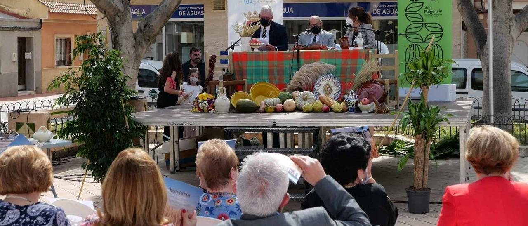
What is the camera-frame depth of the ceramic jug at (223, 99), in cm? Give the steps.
Edge pixels: (222, 86), (222, 113)
Real size parallel to the image plane ~ 34.1 cm
Apparent size = 113 - 86 = 27 px
Focal length ~ 680 px
Distance = focal length * real size / apparent size = 680 * 34.1 / 27 = 858.8 cm
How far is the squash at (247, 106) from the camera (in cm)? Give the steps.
Edge pixels: (234, 106), (259, 106)
Real size parallel to the image plane ~ 31.2 cm
Apparent size = 259 - 234 = 25 px
Distance = focal length * real size / apparent size = 680 * 31.2 / 25 = 848.6 cm
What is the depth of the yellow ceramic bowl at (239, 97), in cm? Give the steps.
Edge pixels: (230, 102), (249, 94)
Real size parallel to the image plane ~ 27.4 cm
Apparent size = sqrt((249 - 230)**2 + (102 - 94)**2) = 21 px
Distance = focal length * real size / apparent size = 680 * 27.4 / 21 = 887.2 cm
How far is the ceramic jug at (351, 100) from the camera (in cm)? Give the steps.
Edge pixels: (348, 92), (355, 111)
Real size parallel to the image plane ~ 24.9 cm
Apparent size = sqrt((355 - 348)**2 + (111 - 92)**2) = 20 px
Distance = focal length * real size / apparent size = 680 * 24.9 / 20 = 846.6 cm
